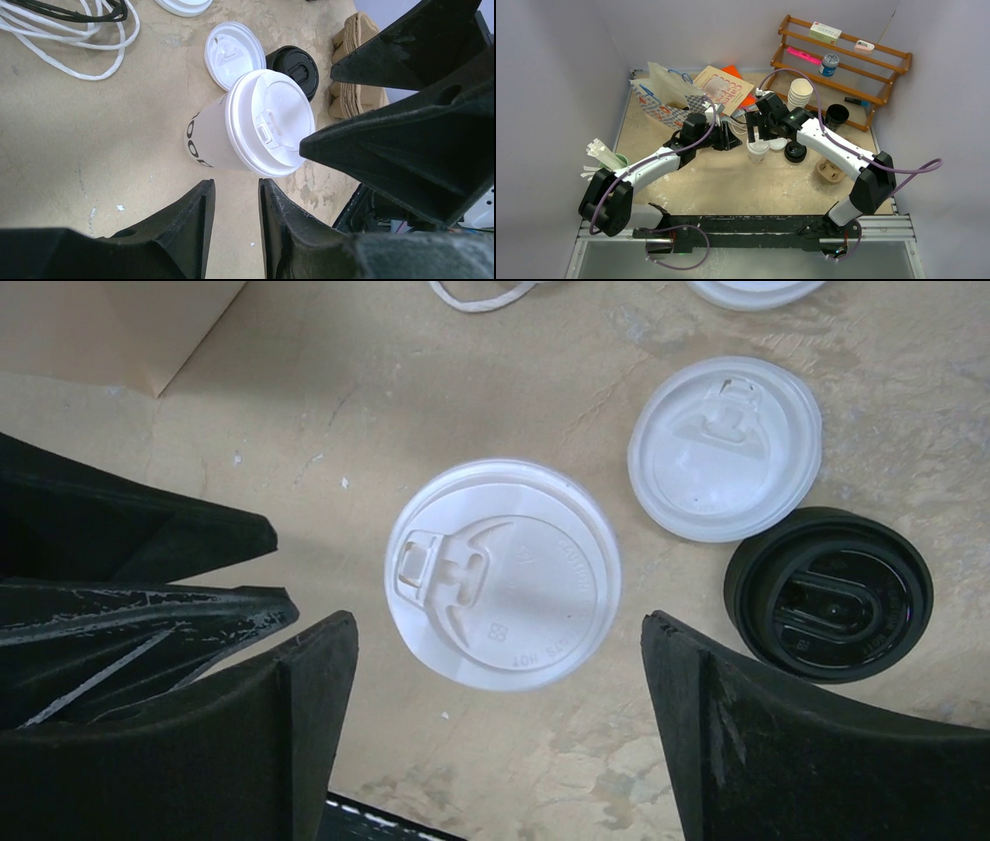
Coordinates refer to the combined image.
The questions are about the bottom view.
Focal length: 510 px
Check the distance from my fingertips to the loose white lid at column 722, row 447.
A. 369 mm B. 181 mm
B
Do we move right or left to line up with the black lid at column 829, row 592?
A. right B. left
A
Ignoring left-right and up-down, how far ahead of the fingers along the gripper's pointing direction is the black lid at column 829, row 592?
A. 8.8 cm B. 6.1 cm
B
